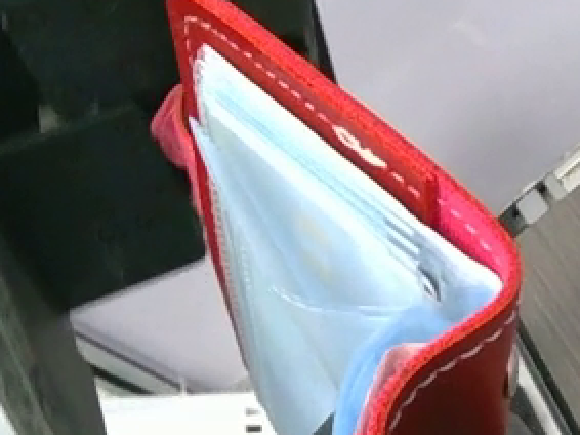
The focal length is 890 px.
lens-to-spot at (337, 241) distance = 130 millimetres.
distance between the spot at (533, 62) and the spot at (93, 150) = 565 millimetres.
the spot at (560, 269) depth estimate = 628 millimetres.
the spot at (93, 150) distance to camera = 208 millimetres.
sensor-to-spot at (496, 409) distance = 110 millimetres.
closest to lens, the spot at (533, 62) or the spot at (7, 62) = The spot at (7, 62).
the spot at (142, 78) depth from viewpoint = 202 millimetres.
